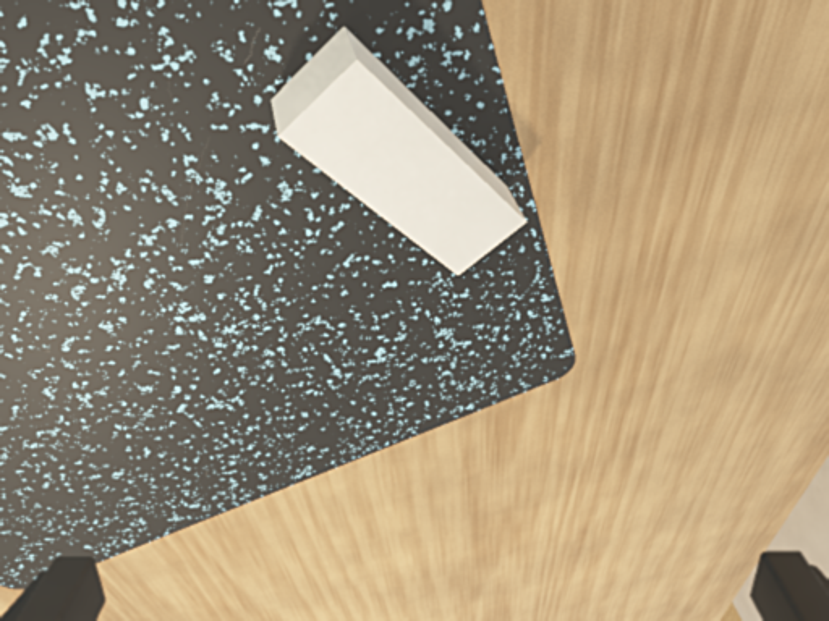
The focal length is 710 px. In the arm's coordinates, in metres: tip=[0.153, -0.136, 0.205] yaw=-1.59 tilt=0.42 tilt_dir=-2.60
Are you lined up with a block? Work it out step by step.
Block: pixel (394, 154)
Where the gripper would land: (294, 63)
Error right in the picture ~ 0.023 m
Error up in the picture ~ -0.021 m
Picture right, in the arm's axes = (cos(yaw), sin(yaw)) = (cos(-1.59), sin(-1.59)) = (-0.019, -1.000)
Picture up, in the arm's axes = (-sin(yaw), cos(yaw)) = (1.000, -0.019)
Move = error right * picture right + error up * picture up = 0.023 * (-0.019, -1.000) + (-0.021) * (1.000, -0.019) = (-0.021, -0.023) m
Target = tip + move = (0.153, -0.136) + (-0.021, -0.023) = (0.132, -0.159) m
Length of the move = sqrt((-0.021)**2 + (-0.023)**2) = 0.031 m
Lined up (within 0.02 m)? 0.031 >= 0.02, so no
